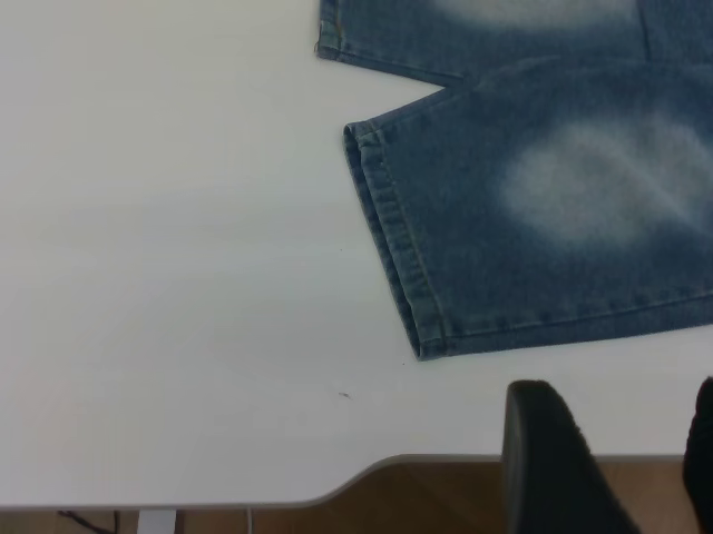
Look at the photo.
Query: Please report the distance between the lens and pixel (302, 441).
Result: 40 cm
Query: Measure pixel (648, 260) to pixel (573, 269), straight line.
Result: 5 cm
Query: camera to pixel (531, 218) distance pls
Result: 48 cm
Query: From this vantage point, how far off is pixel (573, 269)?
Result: 46 cm
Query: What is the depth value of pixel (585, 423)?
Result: 41 cm
